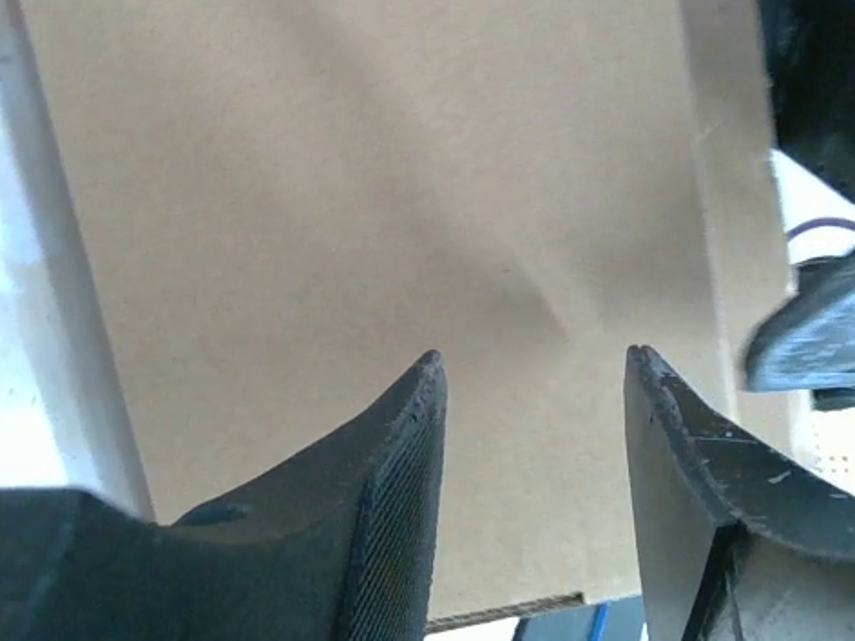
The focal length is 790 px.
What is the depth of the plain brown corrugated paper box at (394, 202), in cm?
16.9
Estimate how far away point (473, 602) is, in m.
0.174
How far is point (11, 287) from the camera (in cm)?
16.4
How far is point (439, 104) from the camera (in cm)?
16.1
